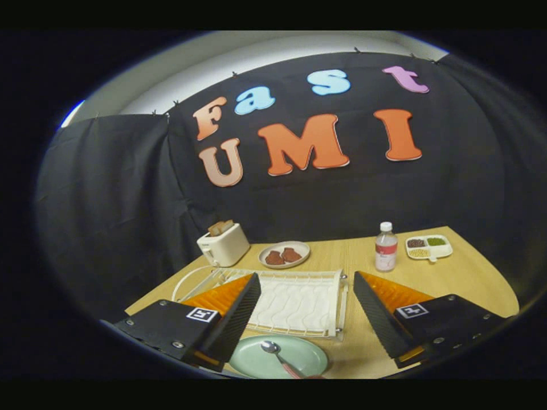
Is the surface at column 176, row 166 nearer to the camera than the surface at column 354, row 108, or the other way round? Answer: The surface at column 354, row 108
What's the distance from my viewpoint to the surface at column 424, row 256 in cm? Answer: 40 cm
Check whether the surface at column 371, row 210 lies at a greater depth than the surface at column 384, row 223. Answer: Yes
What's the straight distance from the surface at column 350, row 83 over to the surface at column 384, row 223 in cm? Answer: 60 cm
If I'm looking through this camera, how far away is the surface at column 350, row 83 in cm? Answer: 52 cm
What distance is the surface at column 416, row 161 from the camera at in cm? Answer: 53 cm
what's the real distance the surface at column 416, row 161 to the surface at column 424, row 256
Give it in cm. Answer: 40 cm
